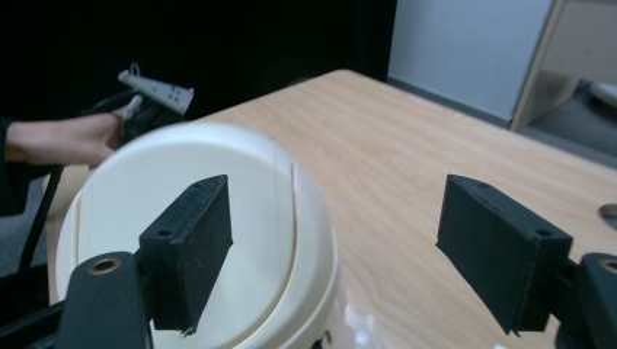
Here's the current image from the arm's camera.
From the viewpoint of this photo, the lid at pixel (x=255, y=227) is 13.4 cm away.
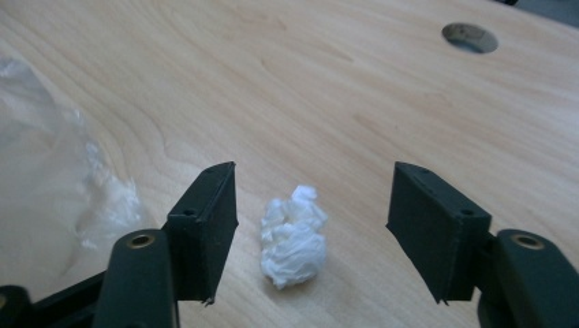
From the viewpoint of this photo, the crumpled white paper wad at pixel (x=294, y=237) is 12.9 cm away.
